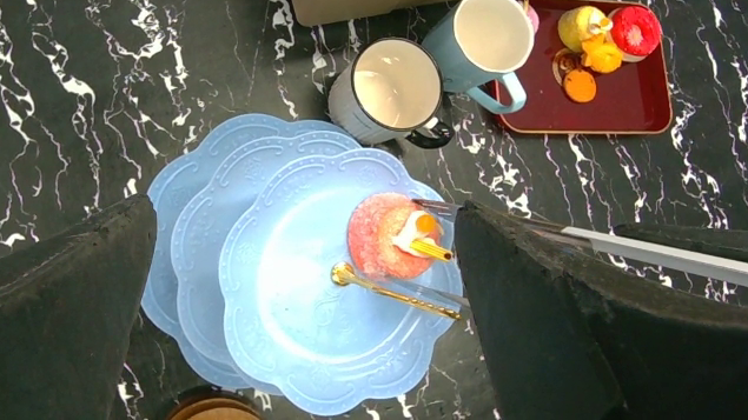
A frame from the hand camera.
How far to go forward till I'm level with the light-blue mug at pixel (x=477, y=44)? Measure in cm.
29.1 centimeters.

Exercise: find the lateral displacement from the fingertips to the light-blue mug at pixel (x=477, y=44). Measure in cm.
Right: 15.7 centimeters.

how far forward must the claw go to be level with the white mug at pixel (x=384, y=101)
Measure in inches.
9.5 inches.

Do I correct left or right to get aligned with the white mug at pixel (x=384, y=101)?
Right.

